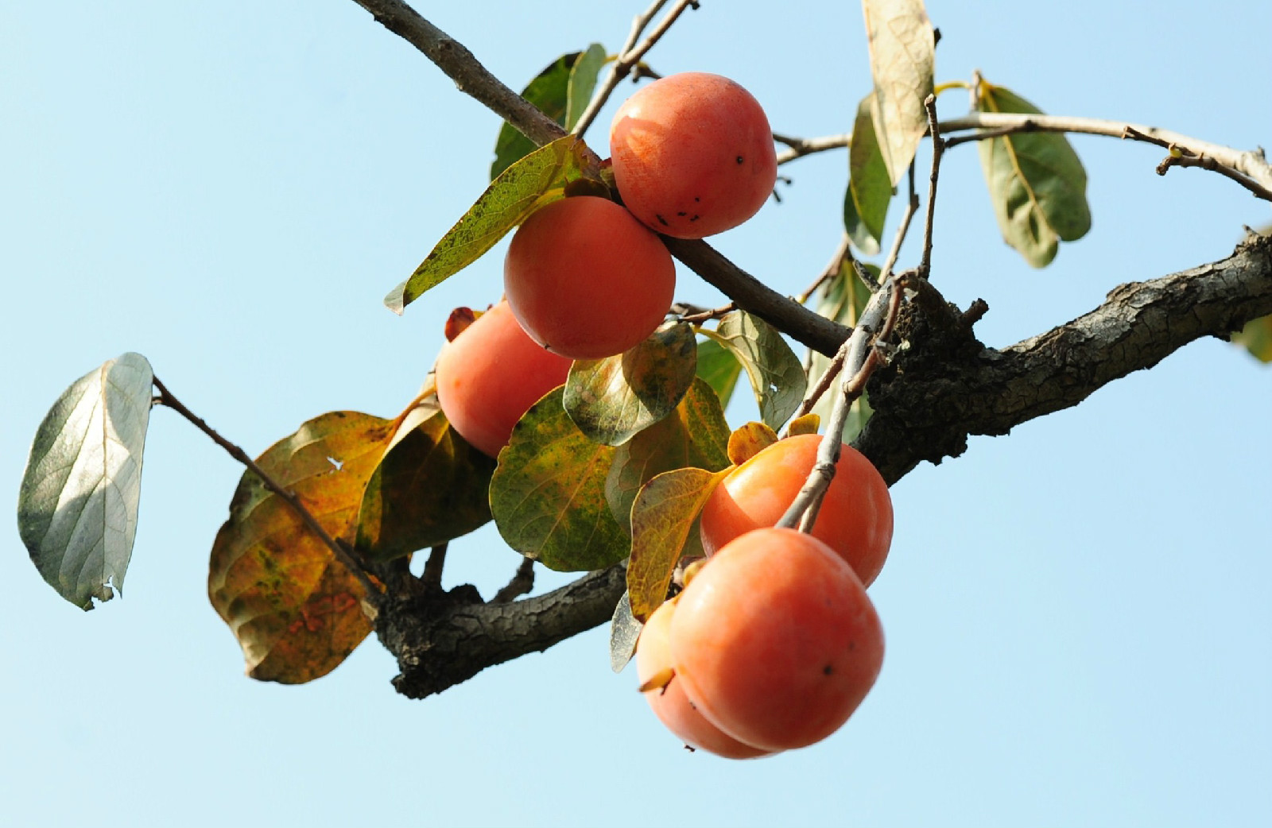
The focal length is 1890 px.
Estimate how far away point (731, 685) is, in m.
0.60
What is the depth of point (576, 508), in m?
0.87
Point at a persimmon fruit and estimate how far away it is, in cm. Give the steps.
Pixel: (776, 640)
Edge pixels: (763, 531), (789, 749)
Span in pixels = sqrt((789 - 763)^2 + (749 - 531)^2) = 220 px
True span: about 7.0 cm
Distance = focal length * true span / span in pixels = 1890 * 7.0 / 220 = 60.1 cm
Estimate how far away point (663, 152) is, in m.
0.73
